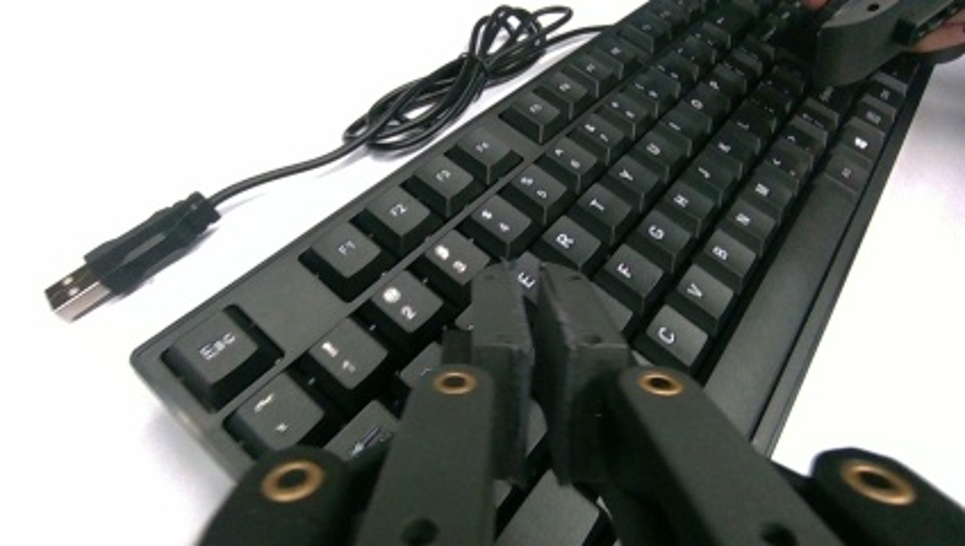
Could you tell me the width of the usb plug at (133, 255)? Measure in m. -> roughly 0.013 m
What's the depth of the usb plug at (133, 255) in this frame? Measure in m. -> roughly 0.132 m
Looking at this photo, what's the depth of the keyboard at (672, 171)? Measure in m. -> roughly 0.170 m
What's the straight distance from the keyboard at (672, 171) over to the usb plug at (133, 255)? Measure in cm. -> roughly 16.7 cm
